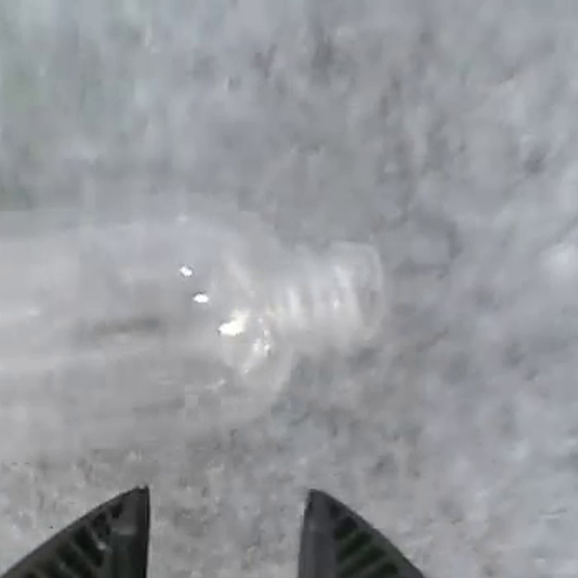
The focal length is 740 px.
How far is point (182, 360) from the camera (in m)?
0.15
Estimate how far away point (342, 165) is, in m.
0.15
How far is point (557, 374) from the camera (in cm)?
15.7
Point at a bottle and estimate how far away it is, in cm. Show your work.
Position in the image: (96, 331)
Edges: (24, 215), (37, 452)
Size in the image = sqrt((37 - 24)**2 + (452 - 215)**2) = 237 px
Physical size ~ 4.7 cm
Distance from the camera = focal length * physical size / size in the image = 740 * 4.7 / 237 = 14.7 cm
